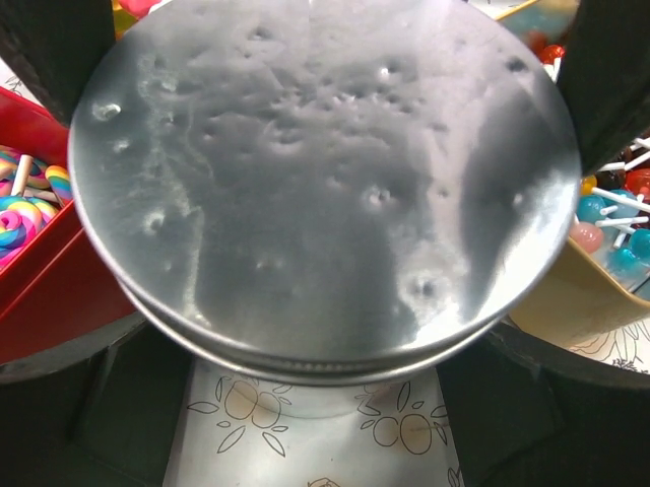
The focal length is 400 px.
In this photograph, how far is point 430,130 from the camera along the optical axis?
6.4cm

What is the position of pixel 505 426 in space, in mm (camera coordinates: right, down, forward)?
(41, 39, 86)

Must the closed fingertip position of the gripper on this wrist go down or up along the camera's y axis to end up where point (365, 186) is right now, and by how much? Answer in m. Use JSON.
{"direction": "up", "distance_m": 0.027}

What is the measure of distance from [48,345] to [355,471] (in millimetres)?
102

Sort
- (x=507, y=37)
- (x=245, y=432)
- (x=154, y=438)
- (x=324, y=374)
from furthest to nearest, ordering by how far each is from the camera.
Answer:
(x=245, y=432)
(x=154, y=438)
(x=507, y=37)
(x=324, y=374)

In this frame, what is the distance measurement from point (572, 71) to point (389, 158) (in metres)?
0.036

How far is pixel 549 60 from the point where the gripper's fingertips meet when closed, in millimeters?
173

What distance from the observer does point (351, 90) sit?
0.068 meters

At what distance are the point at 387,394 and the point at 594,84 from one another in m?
0.112

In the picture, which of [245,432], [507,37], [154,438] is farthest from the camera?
[245,432]

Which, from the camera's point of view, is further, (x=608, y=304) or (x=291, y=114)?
(x=608, y=304)

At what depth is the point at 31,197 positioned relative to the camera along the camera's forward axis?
13.9 cm

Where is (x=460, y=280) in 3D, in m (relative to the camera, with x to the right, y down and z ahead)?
(0.019, 0.004, 0.053)

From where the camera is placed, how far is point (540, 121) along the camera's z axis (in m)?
0.065

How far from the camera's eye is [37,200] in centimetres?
13.9

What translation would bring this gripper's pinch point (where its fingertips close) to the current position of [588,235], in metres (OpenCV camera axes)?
(0.110, -0.022, 0.008)

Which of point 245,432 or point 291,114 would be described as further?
point 245,432

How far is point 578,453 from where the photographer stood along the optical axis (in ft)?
0.207

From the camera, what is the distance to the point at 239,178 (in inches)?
2.35

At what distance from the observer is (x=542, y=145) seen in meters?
0.063

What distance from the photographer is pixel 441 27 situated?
0.247ft

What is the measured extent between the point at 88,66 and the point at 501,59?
0.241ft

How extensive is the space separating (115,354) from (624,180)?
0.204 m

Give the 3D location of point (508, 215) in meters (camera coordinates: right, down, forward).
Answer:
(0.028, -0.005, 0.057)

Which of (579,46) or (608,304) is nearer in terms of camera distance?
(579,46)

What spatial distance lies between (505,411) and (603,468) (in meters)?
0.026

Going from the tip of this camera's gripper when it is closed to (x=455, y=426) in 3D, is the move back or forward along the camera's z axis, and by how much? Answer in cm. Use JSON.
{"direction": "back", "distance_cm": 3.4}
